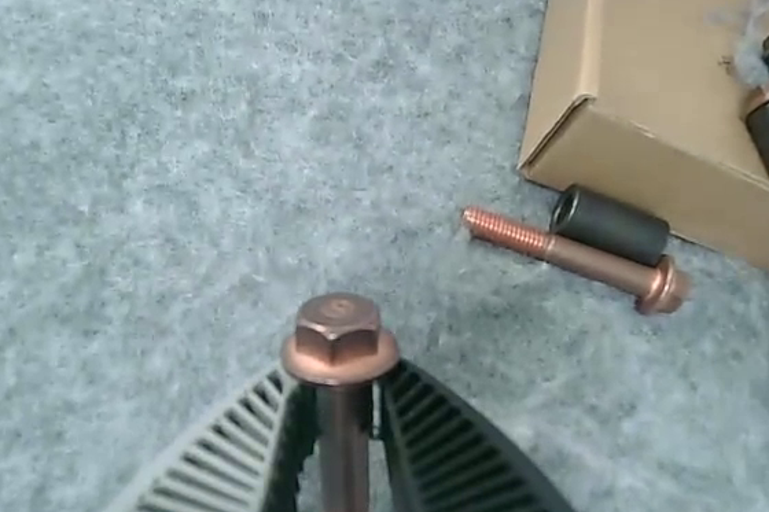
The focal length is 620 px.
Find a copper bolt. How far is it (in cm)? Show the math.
Location: (659, 288)
Edges: (493, 243), (687, 293)
Apparent span = √((687 − 493)² + (293 − 243)²) = 200 px
Physical span ≈ 6.0 cm
Depth = focal length × physical span / apparent span = 620 × 6.0 / 200 = 18.6 cm
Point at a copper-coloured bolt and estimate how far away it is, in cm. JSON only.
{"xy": [338, 350], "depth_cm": 11.3}
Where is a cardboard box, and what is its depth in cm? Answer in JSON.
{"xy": [604, 137], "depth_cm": 18.4}
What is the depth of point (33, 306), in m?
0.158
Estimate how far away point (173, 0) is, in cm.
20.0
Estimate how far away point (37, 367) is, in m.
0.153
